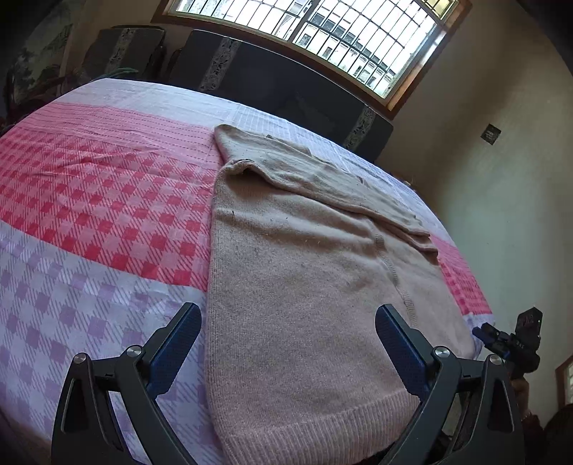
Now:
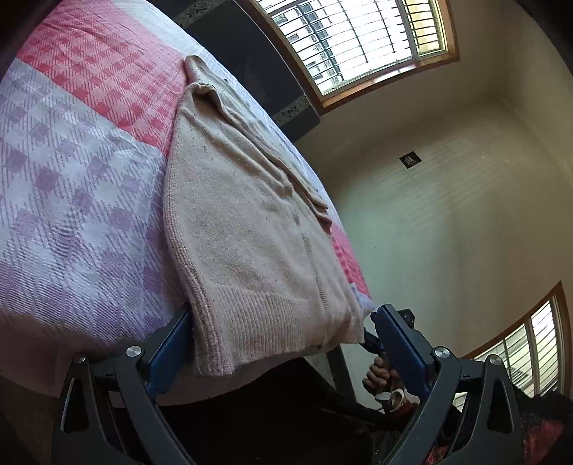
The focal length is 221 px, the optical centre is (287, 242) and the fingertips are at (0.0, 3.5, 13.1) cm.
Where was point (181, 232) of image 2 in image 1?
[227, 395]
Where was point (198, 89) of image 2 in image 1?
[231, 171]
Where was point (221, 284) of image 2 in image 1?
[286, 425]
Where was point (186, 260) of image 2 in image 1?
[232, 428]
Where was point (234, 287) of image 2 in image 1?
[304, 421]
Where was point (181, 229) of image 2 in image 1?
[228, 391]
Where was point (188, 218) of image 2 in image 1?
[241, 367]
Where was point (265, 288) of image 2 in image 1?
[347, 405]
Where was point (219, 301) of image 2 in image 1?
[281, 447]
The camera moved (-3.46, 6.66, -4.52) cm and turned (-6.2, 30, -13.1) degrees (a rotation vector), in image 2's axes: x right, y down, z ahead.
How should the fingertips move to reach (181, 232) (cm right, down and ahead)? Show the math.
Match in image 1: (227, 395)
Lens distortion: too large to triangulate
Depth by eye ~ 12.1 cm
Right of the camera ~ -6.4 cm
Down from the camera ~ -0.6 cm
From the fingertips = (right, down, depth) - fingertips = (-6.4, -0.6, 12.1) - (0.0, 3.5, 13.1) = (-6.4, -4.1, -1.0) cm
Between the fingers? no
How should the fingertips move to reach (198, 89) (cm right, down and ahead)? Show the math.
Match in image 1: (231, 171)
Lens distortion: too large to triangulate
Depth by eye ~ 21.3 cm
Right of the camera ~ -11.3 cm
Down from the camera ~ -19.3 cm
From the fingertips = (right, down, depth) - fingertips = (-11.3, -19.3, 21.3) - (0.0, 3.5, 13.1) = (-11.3, -22.8, 8.2) cm
Between the fingers? no
